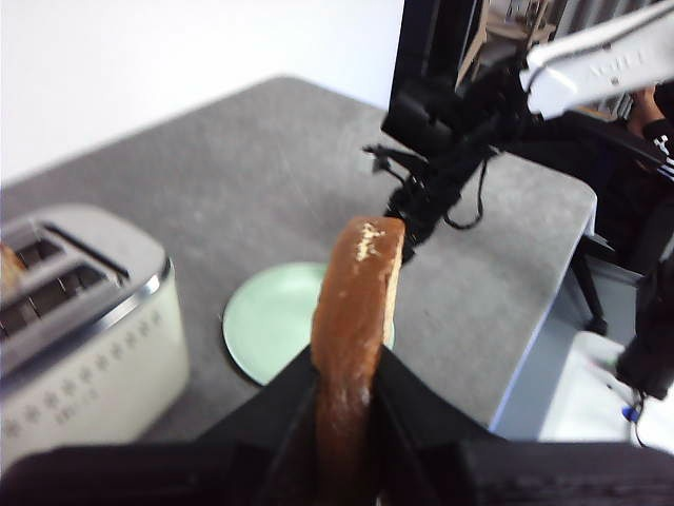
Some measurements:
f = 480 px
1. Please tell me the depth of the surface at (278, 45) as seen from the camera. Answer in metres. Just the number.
1.159
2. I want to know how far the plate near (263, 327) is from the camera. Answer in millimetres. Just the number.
571
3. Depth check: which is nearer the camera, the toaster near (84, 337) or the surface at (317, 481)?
surface at (317, 481)
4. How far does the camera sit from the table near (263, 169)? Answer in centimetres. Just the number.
85.1
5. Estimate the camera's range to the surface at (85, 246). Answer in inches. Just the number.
15.8
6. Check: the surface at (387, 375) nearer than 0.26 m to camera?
yes
